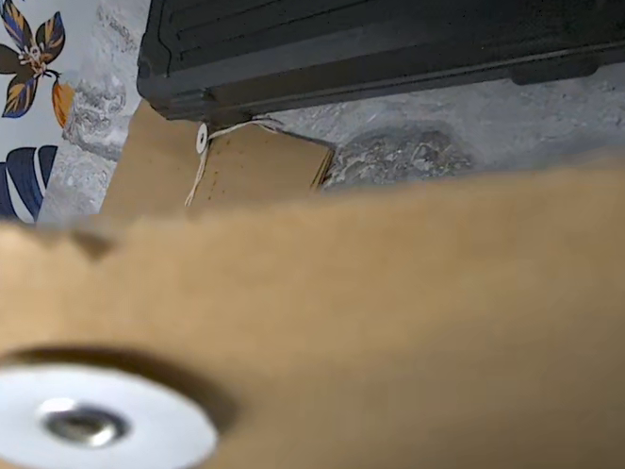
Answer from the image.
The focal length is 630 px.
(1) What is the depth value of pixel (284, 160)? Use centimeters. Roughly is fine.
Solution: 49
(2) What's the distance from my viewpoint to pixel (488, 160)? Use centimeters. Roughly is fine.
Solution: 41
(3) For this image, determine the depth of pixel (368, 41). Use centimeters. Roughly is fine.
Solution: 39
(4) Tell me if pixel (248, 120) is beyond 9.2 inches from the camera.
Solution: Yes.
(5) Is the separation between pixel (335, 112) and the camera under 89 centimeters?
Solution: Yes.
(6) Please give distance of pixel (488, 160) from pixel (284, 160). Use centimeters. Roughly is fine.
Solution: 15
